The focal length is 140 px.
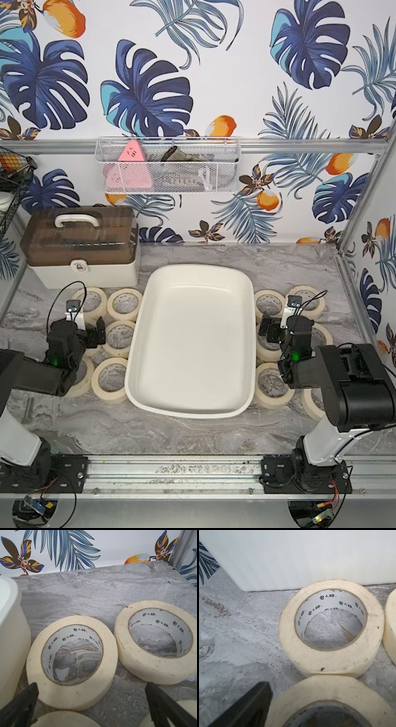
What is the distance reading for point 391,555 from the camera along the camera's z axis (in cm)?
14.9

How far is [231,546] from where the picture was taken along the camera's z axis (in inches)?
7.65

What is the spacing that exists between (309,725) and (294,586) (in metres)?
0.17

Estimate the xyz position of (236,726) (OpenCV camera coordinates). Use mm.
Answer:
(-27, 44, 85)

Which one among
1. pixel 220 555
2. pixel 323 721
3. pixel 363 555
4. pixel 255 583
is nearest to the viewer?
pixel 323 721

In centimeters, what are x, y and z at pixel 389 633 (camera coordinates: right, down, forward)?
(9.1, 0.5, 12.6)

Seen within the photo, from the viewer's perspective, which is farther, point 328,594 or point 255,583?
point 255,583

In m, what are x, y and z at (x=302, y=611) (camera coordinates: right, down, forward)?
(0.007, -0.020, 0.178)

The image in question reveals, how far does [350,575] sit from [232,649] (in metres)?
0.18

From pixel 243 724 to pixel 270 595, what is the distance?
19.2 cm

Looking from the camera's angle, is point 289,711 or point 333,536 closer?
point 289,711

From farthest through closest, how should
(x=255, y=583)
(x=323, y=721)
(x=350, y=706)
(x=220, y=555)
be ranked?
(x=255, y=583) → (x=220, y=555) → (x=323, y=721) → (x=350, y=706)

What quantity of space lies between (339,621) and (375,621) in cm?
5.9

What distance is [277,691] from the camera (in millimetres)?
166

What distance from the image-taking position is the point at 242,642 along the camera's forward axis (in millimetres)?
217

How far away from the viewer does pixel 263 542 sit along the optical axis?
0.584 ft

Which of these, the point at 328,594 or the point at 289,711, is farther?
the point at 328,594

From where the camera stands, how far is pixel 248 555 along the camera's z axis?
201 mm

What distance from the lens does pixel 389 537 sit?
13.3cm

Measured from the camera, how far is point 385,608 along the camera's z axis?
0.445 feet

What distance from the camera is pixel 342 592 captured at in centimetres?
17.0

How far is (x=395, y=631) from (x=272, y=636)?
0.15 metres

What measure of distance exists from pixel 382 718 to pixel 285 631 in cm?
10.9
